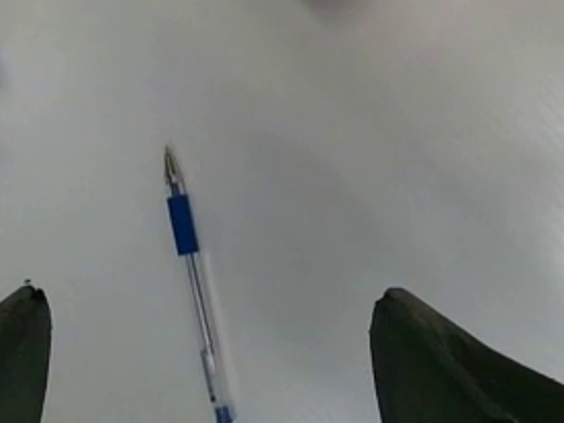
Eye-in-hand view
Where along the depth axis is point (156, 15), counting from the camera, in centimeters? 40.0 centimeters or so.
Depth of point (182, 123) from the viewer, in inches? Its depth is about 15.6 inches.
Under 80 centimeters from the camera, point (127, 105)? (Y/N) Y
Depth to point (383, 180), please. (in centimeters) Close to 37.0 centimeters.
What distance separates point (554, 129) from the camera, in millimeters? Somewhere near 348 millimeters.
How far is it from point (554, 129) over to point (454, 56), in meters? 0.053 meters
